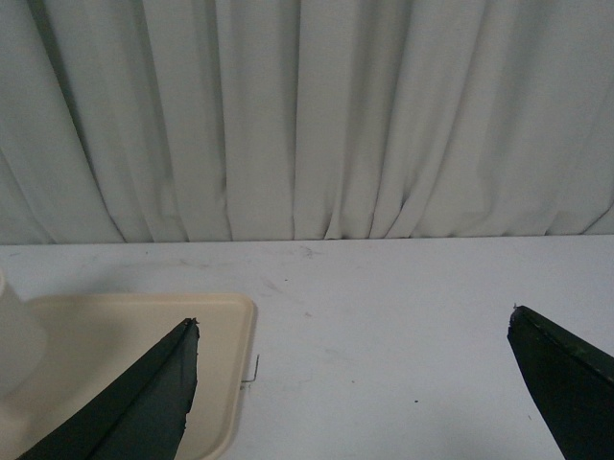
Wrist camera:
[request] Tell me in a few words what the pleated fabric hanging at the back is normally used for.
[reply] Blocking light or giving privacy
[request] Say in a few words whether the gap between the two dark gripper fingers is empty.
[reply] Yes, nothing is held
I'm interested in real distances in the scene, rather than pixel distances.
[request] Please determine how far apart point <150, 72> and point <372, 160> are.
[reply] approx. 315 mm
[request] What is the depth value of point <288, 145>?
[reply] approx. 529 mm
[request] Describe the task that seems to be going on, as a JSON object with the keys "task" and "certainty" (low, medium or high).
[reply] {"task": "picking up or placing a white object at the beige tray-like item", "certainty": "low"}
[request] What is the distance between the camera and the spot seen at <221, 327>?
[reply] approx. 470 mm
